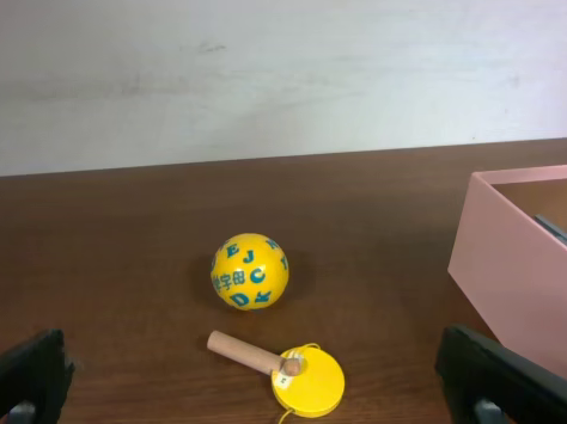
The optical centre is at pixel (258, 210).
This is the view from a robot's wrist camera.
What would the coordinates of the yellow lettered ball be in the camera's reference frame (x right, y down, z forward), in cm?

(-0.6, 4.4, 30.2)

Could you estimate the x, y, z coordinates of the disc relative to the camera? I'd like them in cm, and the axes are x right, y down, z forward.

(3.5, 12.1, 25.6)

